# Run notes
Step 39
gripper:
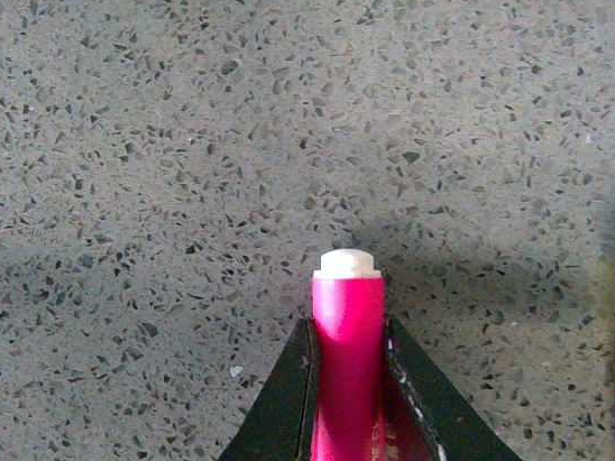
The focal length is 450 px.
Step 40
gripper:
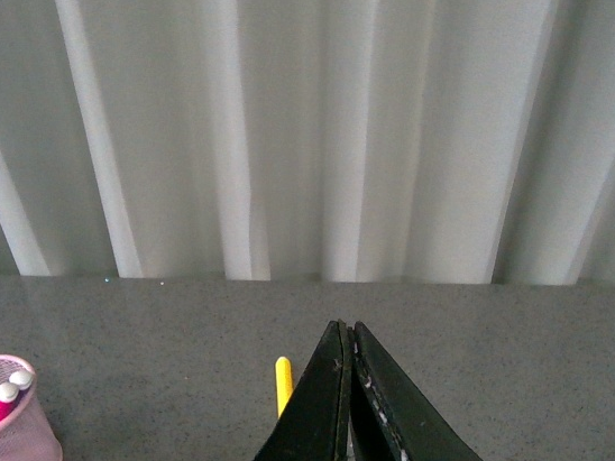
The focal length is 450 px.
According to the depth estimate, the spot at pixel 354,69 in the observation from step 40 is 505mm from the camera.
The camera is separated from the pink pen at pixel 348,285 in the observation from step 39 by 89mm.
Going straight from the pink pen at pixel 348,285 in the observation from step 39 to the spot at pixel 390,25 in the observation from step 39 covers 71mm.
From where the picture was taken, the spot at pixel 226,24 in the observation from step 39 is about 117mm away.
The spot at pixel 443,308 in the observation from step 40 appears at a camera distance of 587mm.
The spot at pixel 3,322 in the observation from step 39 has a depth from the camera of 110mm.
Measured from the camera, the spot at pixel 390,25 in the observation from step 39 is 116mm away.
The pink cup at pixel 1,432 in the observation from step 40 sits 304mm from the camera.
